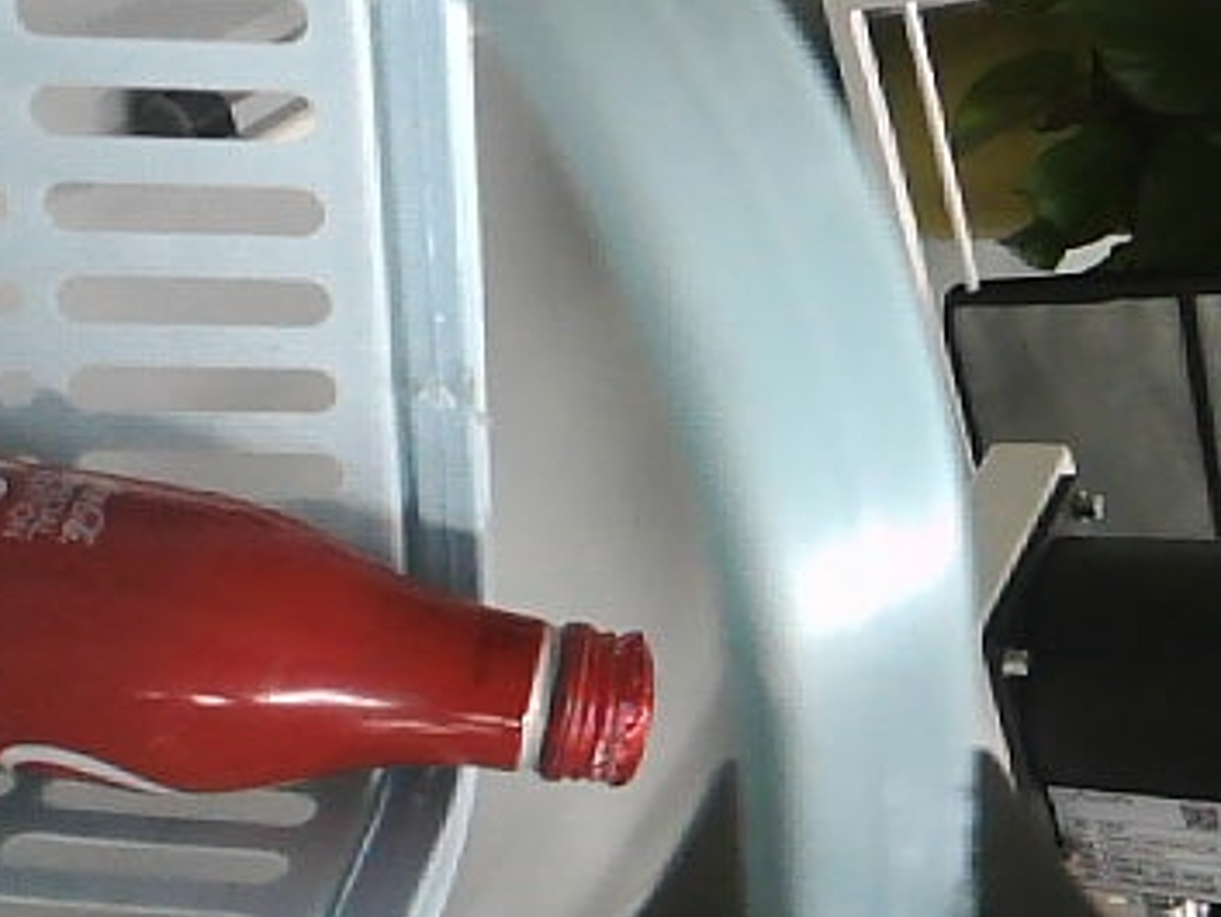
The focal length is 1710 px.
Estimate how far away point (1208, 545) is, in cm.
43.6
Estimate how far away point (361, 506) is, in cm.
30.4
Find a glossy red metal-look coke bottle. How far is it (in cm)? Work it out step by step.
Pixel: (160, 638)
Edges: (182, 789), (226, 498)
Apparent span = √((226 - 182)² + (789 - 498)²) = 294 px
Actual span ≈ 4.7 cm
Depth = focal length · actual span / apparent span = 1710 · 4.7 / 294 = 27.3 cm
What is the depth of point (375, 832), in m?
0.293
